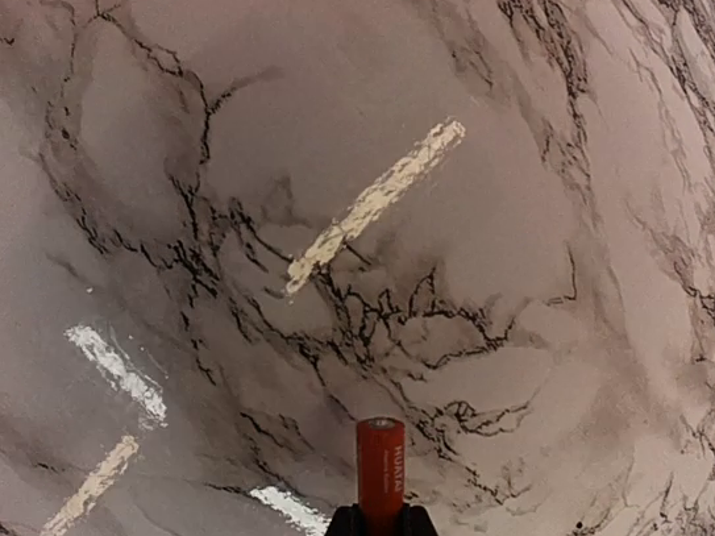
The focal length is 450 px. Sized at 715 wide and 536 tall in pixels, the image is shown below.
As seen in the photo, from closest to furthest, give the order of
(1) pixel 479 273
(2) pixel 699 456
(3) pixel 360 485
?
(3) pixel 360 485 → (1) pixel 479 273 → (2) pixel 699 456

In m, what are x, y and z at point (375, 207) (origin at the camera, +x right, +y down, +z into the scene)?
(0.004, -0.014, 0.105)

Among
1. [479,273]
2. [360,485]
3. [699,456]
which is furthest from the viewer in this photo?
[699,456]

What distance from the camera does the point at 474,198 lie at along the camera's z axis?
11.1 cm

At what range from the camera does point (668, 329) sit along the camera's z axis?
0.134 m

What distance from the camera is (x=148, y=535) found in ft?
0.326

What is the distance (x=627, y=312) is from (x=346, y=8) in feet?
0.409

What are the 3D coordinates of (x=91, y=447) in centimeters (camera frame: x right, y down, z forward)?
(-6.9, 4.5, 9.4)

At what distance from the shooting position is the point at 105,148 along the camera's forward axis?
0.089 meters

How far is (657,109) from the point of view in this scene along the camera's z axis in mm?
124

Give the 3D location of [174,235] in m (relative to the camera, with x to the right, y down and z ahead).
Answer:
(-0.042, -0.008, 0.095)

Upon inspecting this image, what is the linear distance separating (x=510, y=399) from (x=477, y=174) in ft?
0.211

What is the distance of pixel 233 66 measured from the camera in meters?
0.094

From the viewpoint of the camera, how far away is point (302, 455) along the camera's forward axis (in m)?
0.107

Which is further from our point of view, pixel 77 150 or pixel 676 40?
pixel 676 40

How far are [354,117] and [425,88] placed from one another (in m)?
0.020

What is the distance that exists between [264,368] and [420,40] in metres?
0.091

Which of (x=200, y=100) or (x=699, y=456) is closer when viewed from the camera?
(x=200, y=100)

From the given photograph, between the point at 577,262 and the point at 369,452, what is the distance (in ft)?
0.268

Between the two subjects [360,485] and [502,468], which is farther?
[502,468]

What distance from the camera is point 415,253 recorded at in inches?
4.27

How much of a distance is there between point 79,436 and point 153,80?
0.089 meters

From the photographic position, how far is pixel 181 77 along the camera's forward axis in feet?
0.300
